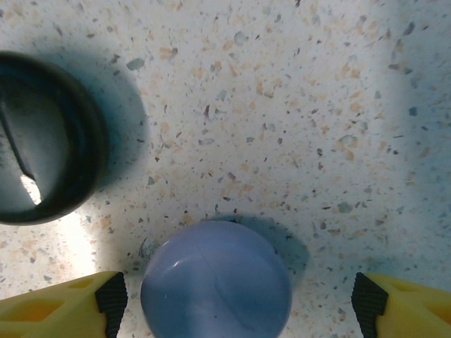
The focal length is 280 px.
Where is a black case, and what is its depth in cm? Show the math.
Position in the image: (42, 148)
Opposite edges: (54, 65), (54, 219)
Size in the image = 219 - 65 = 154 px
Physical size ≈ 4.3 cm
Depth = focal length · physical size / size in the image = 280 · 4.3 / 154 = 7.8 cm
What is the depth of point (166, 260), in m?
0.086
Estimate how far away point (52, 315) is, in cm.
6.0
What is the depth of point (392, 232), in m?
0.102
